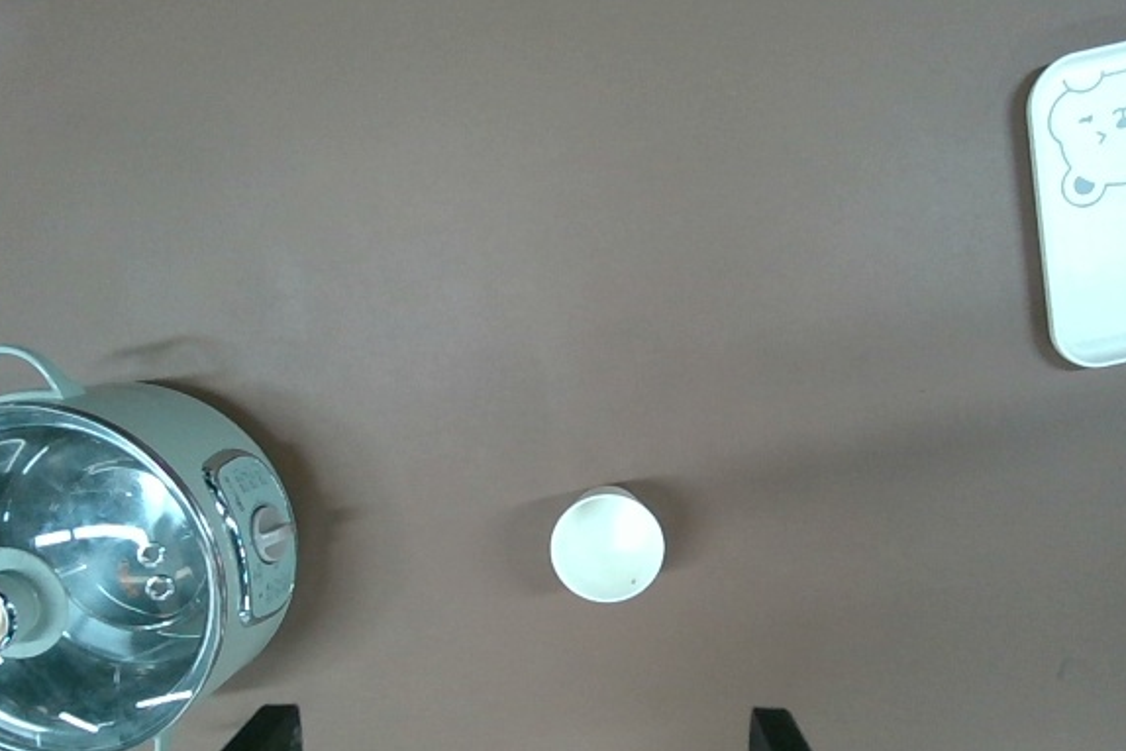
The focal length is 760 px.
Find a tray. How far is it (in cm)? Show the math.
Position in the image: (1109, 108)
Edges: (1111, 46), (1111, 363)
Span in pixels = 363 - 46 = 317 px
True span ≈ 22.2 cm
Depth = focal length · true span / span in pixels = 760 · 22.2 / 317 = 53.2 cm
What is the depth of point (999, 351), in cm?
57.0
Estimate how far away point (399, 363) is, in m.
0.591
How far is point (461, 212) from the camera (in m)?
0.571
